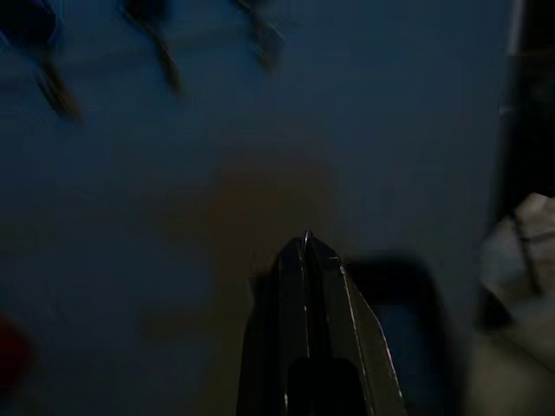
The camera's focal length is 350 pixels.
Prompt: What's the camera's distance to point x=514, y=402? [meters]
Response: Approx. 0.819 metres.

Prompt: What's the length of the vector from point x=504, y=396 to point x=341, y=305? [meters]
Response: Approx. 1.011 metres.

Prompt: Depth reading at point x=292, y=341? [meters]
Response: Approx. 0.072 metres.

Prompt: From where this photo was taken, how far away is point x=504, y=396? [meters]
Response: Approx. 0.833 metres.

Prompt: how far is it point x=379, y=378 to point x=386, y=360
[meters]
Response: Approx. 0.006 metres.

Prompt: Please give distance of point x=292, y=341 from point x=349, y=288. [meters]
Response: Approx. 0.020 metres.

Prompt: Let me know the depth of point x=379, y=378. [meters]
Response: Approx. 0.067 metres.

Prompt: Along the viewing direction, how far away is point x=386, y=360? [meters]
Response: Approx. 0.072 metres.

